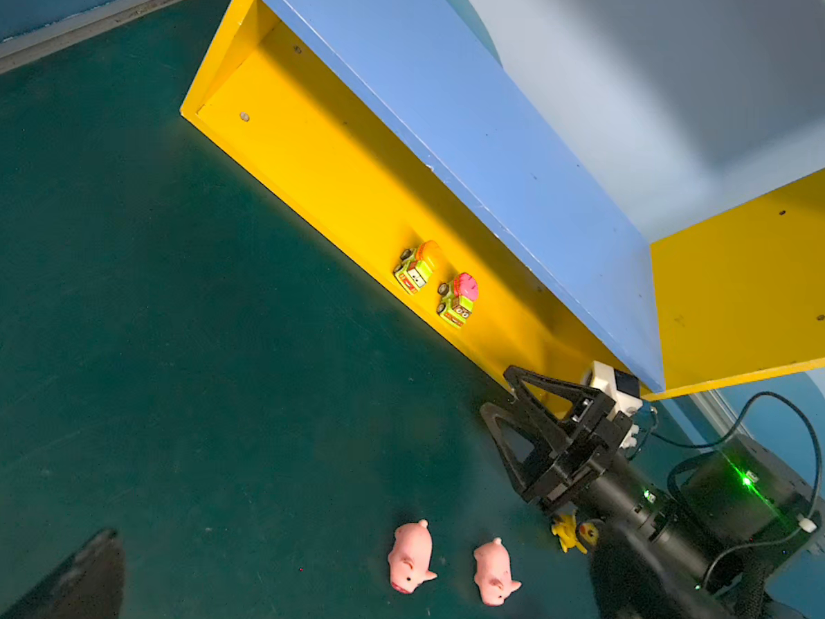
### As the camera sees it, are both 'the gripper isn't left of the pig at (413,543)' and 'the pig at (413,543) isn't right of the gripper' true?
No

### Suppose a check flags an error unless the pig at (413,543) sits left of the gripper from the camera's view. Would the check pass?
No

